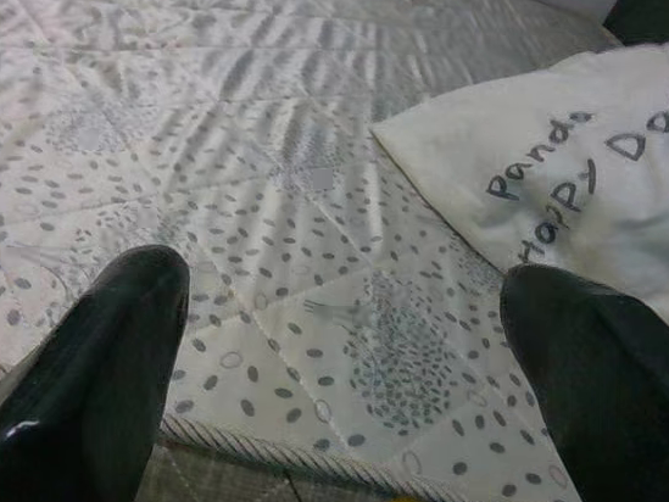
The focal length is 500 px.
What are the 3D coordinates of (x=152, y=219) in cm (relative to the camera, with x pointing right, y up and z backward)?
(-10.9, 1.9, -29.4)

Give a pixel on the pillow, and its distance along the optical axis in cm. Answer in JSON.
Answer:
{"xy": [581, 188], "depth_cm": 31.0}

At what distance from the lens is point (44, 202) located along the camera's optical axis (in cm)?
27.7

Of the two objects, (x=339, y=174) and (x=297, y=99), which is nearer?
(x=339, y=174)

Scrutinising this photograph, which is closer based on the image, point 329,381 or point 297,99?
point 329,381

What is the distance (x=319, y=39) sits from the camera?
1.965 ft

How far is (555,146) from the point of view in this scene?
33.2 centimetres

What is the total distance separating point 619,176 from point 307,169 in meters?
0.21

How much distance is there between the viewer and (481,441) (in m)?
0.26

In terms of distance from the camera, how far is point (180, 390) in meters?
0.23

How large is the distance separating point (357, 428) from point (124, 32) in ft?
1.36

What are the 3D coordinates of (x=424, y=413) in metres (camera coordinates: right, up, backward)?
(0.047, -0.084, -0.259)

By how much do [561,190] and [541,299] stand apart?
0.847ft

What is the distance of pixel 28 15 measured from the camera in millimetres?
419

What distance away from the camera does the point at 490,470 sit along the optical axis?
0.817 feet

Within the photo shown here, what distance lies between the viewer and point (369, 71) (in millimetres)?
576

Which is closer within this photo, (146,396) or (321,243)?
(146,396)

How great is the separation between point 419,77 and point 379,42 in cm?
9.1
